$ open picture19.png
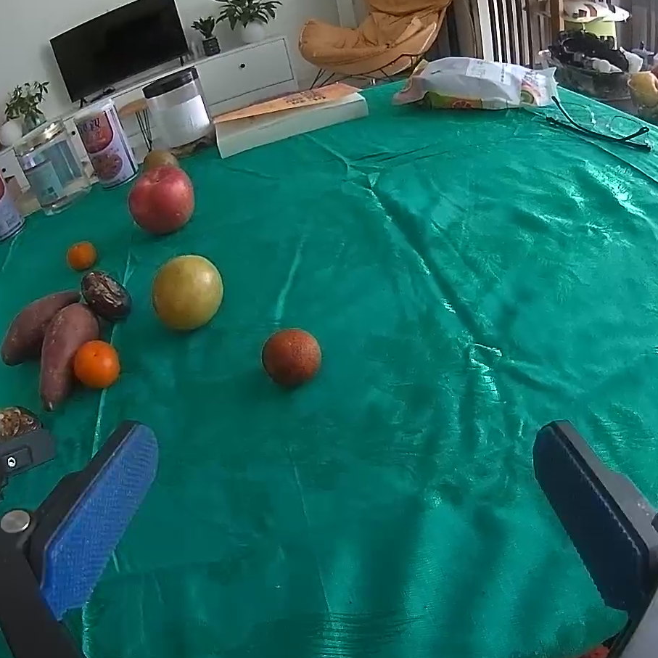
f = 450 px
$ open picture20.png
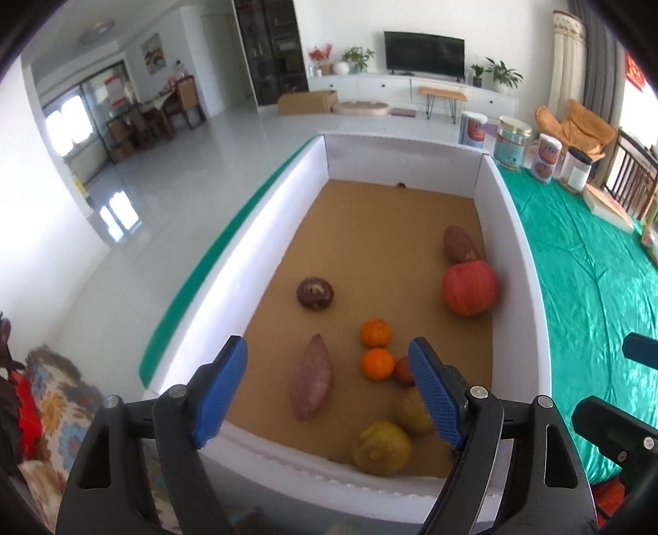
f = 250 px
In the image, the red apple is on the right.
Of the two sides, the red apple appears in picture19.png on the left.
